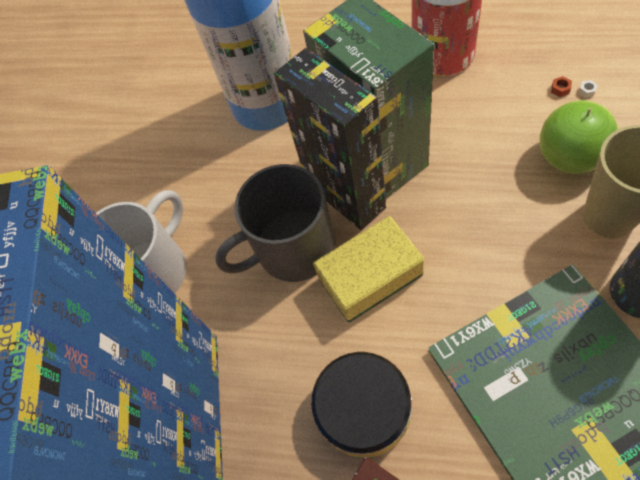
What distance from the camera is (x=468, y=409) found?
49.2 cm

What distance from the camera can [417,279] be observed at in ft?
1.84

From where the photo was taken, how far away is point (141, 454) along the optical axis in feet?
1.15

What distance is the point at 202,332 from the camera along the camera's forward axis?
51.9 cm

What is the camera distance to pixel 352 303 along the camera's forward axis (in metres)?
0.52

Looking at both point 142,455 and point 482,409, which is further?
point 482,409

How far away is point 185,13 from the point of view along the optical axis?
0.79 meters

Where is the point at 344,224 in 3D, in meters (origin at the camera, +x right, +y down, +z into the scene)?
(0.026, -0.016, 0.601)

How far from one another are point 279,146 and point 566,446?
1.367 ft

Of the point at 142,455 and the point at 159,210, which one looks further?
the point at 159,210

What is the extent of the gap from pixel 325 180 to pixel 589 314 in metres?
0.27

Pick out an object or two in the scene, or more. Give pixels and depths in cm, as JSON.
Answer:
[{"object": "nut", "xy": [561, 82], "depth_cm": 63.9}, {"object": "box", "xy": [385, 75], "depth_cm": 45.7}]

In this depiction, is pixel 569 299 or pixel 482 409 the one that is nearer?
pixel 482 409

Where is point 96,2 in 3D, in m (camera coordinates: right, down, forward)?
(-0.320, -0.340, 0.822)

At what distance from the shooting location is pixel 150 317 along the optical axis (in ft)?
1.32

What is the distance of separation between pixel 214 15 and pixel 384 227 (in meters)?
0.25

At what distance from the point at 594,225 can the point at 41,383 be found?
1.608ft

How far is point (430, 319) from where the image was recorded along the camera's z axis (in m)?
0.54
